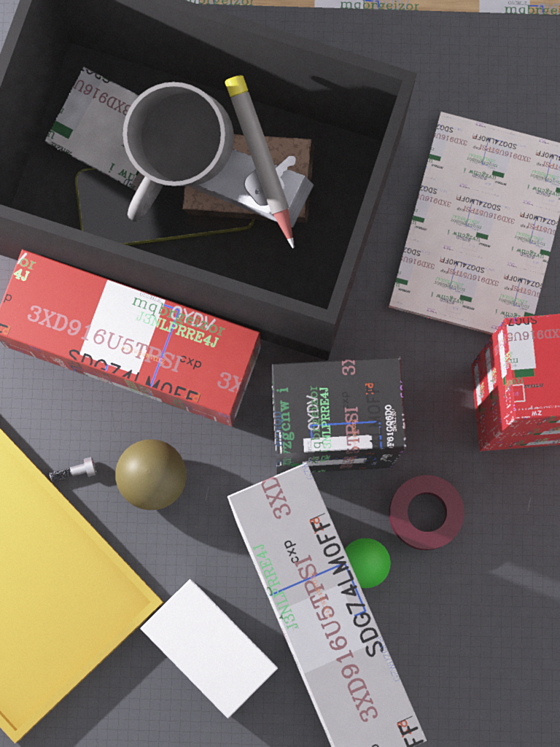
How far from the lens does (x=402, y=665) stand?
138.3 centimetres

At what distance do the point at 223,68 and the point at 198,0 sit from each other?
88.6cm

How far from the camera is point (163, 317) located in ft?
4.426

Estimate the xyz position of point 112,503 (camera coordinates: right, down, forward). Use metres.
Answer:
(-0.137, 0.106, 1.402)

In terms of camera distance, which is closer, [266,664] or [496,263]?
[266,664]

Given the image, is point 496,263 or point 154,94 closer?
point 154,94

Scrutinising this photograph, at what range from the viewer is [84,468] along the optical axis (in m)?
1.395

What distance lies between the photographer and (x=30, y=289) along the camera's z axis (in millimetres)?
1352

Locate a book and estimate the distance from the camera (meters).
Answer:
(480, 226), 1.428 meters

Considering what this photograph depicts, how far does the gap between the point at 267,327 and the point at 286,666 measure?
0.274m

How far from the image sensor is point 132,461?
4.446 feet

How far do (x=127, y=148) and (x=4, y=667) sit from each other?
0.429m

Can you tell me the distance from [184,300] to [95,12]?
0.779ft

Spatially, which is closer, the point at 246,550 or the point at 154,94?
the point at 154,94

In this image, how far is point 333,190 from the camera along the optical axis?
4.720 ft

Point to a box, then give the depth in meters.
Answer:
(127, 338), 1.347 meters

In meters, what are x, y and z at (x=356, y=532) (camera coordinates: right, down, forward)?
(0.062, 0.129, 1.399)

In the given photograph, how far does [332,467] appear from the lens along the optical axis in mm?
1378

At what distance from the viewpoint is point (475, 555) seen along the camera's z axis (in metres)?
1.397
